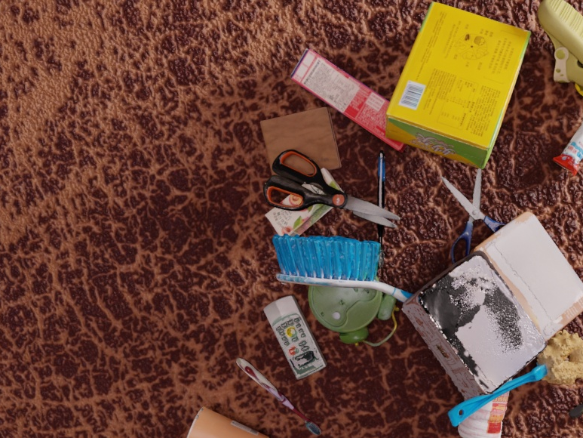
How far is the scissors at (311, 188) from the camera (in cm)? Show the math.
Opposite edges: (273, 172), (396, 226)
True size parallel to the image plane ≈ 20.7 cm
Size in pixels = √((396 - 273)² + (226 - 172)²) = 134 px
Focal length ≈ 690 px
Distance from the camera = focal length · true size / size in pixels = 690 · 20.7 / 134 = 106.6 cm
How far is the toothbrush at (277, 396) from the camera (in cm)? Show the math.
Opposite edges: (237, 358), (320, 434)
True size parallel to the image plane ≈ 18.7 cm
Size in pixels = √((320 - 237)² + (434 - 358)²) = 113 px
Distance from the camera = focal length · true size / size in pixels = 690 · 18.7 / 113 = 114.2 cm
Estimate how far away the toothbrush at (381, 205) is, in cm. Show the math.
Opposite edges: (381, 150), (380, 267)
True size parallel to the image plane ≈ 18.7 cm
Size in pixels = √((381 - 380)² + (267 - 150)²) = 117 px
Distance from the camera = focal length · true size / size in pixels = 690 · 18.7 / 117 = 110.3 cm
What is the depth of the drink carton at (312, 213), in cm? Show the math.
Opposite edges: (275, 230), (336, 181)
True size parallel to the image plane ≈ 12.6 cm
Size in pixels = √((336 - 275)² + (230 - 181)²) = 78 px
Distance from the camera = focal length · true size / size in pixels = 690 · 12.6 / 78 = 111.5 cm
